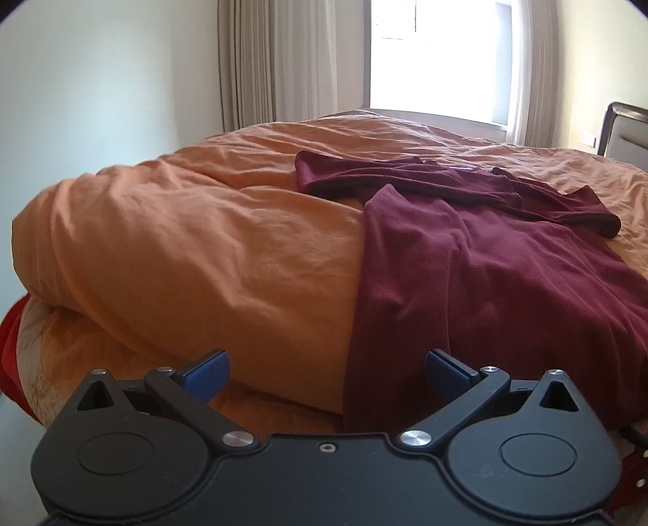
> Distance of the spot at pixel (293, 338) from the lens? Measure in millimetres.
approximately 201 mm
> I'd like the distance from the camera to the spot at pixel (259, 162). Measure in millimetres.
approximately 469 mm
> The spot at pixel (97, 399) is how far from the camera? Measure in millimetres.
approximately 72 mm
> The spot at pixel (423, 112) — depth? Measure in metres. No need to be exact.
approximately 2.40 m
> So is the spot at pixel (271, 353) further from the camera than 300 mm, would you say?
no
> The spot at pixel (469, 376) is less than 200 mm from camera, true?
yes
